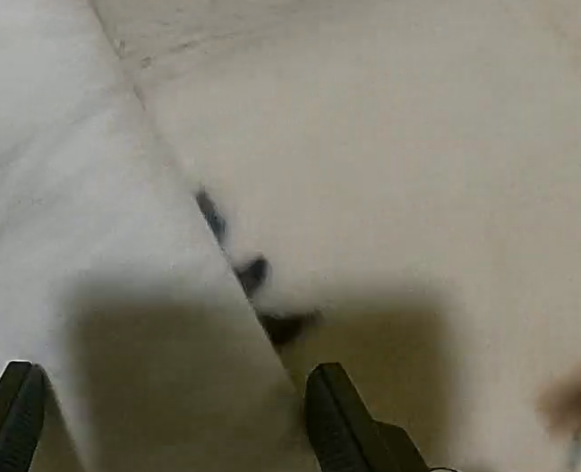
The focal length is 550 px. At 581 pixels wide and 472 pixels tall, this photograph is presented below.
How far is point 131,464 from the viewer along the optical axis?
12.7 cm

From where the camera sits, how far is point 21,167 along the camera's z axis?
0.121 metres

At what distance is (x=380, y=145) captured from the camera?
0.137 meters

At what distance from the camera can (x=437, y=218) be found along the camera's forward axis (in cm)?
13.8

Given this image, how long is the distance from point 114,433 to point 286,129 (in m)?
0.087

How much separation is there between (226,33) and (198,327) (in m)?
0.072

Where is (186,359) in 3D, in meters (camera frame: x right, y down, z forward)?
(-0.024, 0.029, 0.126)

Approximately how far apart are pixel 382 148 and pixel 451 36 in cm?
3.6

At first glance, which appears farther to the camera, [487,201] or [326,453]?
[487,201]

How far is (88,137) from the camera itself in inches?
4.86

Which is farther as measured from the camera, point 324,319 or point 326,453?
point 324,319

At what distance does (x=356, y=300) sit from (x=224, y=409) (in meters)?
0.043

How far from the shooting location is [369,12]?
132mm

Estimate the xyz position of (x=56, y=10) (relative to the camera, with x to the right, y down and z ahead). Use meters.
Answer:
(-0.054, -0.055, 0.116)

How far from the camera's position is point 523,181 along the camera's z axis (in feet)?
0.447

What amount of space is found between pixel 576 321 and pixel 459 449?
1.83 inches

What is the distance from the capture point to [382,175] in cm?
13.8

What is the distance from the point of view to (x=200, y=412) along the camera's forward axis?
129 mm

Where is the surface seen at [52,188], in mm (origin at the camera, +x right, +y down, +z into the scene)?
(-56, -11, 122)

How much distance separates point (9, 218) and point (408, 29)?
0.366ft
